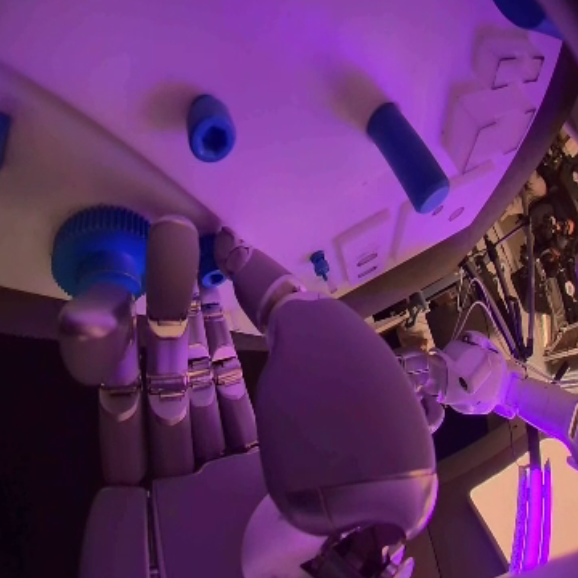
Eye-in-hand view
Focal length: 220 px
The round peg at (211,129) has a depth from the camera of 5.5 centimetres.
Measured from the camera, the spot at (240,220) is 12.1 centimetres away.
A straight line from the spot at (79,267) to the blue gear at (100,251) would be 1.5 centimetres long.
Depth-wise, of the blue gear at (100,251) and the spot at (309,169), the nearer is the blue gear at (100,251).
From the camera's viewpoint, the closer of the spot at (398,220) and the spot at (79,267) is the spot at (79,267).
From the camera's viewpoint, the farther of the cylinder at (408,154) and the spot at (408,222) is the spot at (408,222).
